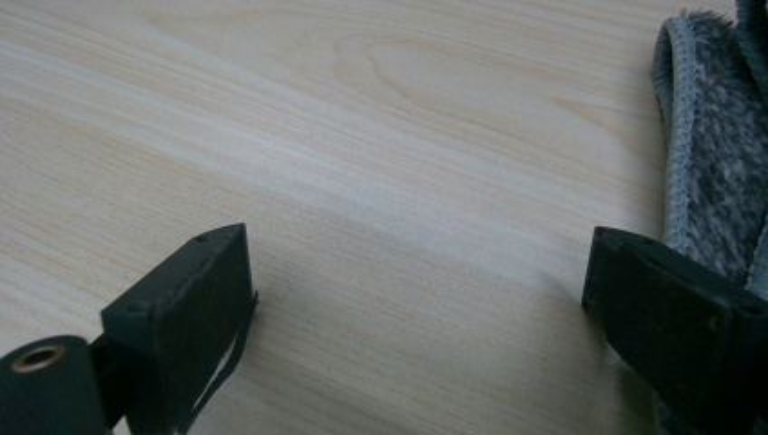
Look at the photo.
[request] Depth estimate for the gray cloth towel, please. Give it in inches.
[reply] 4.6
